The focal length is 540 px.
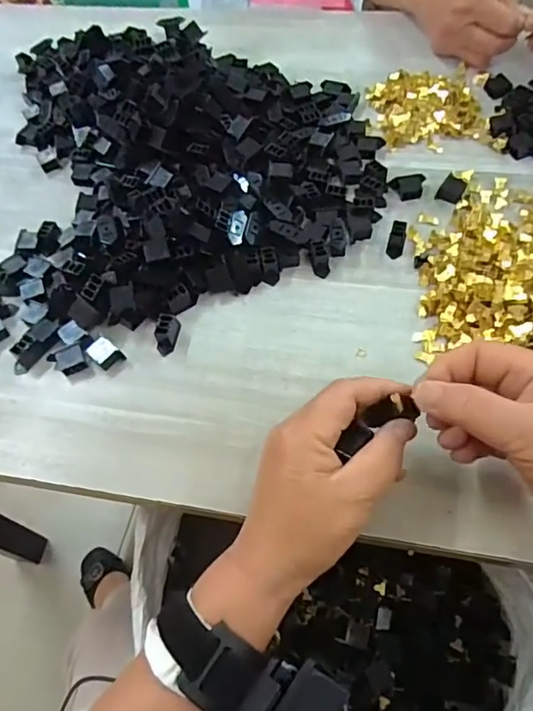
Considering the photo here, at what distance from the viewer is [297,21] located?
2.018 feet

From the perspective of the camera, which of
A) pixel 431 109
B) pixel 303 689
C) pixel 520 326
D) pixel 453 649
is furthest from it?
pixel 431 109

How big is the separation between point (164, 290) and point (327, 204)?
15.7cm

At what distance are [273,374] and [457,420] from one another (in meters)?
0.147

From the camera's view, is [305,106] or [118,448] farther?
[305,106]

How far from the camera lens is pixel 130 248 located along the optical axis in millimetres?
418

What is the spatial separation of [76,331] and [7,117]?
297mm

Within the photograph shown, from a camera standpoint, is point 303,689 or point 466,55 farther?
point 466,55

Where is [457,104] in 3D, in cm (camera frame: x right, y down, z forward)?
(18.1, -23.9, 50.8)

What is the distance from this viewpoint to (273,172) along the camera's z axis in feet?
1.400

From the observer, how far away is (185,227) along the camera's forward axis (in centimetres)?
41.6

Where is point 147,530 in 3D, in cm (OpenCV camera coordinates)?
(-9.3, 13.7, 42.0)

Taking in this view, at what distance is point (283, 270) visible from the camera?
1.408 feet

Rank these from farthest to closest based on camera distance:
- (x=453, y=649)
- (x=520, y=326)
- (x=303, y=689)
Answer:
(x=453, y=649) → (x=520, y=326) → (x=303, y=689)

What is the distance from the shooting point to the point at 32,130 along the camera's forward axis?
20.65 inches

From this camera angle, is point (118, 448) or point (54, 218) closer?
point (118, 448)

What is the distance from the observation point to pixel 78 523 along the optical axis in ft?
3.508

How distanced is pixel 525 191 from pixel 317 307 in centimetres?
21.2

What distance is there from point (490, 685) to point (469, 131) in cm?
47.4

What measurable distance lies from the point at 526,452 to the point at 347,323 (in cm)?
17.6

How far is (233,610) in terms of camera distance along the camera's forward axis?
0.873 ft

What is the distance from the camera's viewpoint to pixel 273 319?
407 millimetres

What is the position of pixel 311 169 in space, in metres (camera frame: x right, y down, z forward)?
(0.040, -0.163, 0.468)
